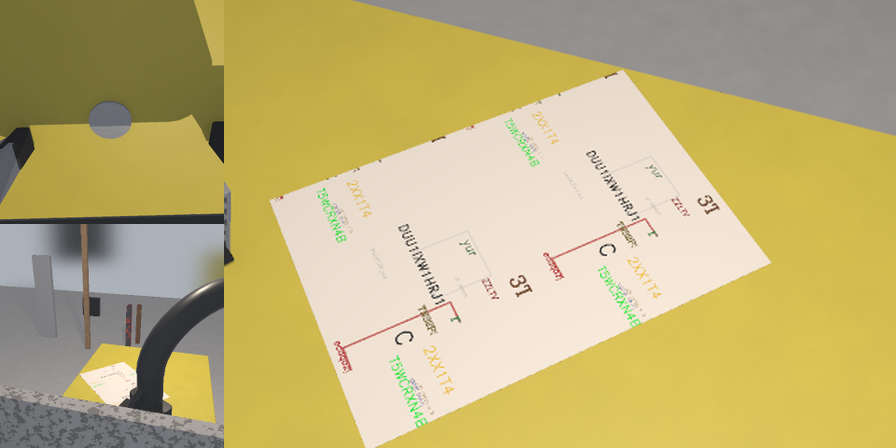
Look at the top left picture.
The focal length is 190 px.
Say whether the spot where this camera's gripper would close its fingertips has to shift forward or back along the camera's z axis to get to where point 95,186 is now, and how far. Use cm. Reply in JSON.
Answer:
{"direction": "forward", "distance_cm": 2.5}

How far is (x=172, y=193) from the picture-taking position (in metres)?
0.145

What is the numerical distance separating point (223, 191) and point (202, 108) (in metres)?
0.077

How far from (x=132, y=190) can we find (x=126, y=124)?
6.0cm

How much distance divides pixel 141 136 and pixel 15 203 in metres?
0.116

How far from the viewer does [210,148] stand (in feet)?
0.403

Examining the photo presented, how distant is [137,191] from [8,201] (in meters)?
0.102

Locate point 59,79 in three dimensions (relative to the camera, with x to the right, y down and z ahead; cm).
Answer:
(-2.8, -1.7, 10.4)

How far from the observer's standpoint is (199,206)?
0.151m

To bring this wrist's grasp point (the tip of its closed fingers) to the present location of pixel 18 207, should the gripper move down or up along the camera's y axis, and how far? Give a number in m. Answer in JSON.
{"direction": "down", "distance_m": 0.062}

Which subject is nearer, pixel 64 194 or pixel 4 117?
pixel 4 117

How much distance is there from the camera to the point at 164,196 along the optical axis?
0.480 ft

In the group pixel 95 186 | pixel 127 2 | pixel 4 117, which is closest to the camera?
pixel 127 2

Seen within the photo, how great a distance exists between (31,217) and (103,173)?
0.080m

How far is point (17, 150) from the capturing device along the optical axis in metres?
0.102

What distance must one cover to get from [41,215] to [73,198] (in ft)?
0.118

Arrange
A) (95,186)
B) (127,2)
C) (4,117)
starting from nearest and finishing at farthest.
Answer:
(127,2) → (4,117) → (95,186)

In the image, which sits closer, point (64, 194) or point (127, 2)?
point (127, 2)

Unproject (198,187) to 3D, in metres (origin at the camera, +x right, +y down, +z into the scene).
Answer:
(0.065, 0.056, 0.141)

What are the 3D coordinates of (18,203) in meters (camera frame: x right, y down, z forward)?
(-0.073, 0.072, 0.154)

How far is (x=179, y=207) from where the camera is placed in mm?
152

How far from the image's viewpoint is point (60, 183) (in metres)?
0.142

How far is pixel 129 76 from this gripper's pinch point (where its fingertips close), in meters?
0.037

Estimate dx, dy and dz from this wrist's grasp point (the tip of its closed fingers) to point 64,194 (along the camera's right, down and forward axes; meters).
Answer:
(-0.042, 0.049, 0.030)

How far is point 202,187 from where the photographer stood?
0.461 ft

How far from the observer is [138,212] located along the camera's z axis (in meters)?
0.156
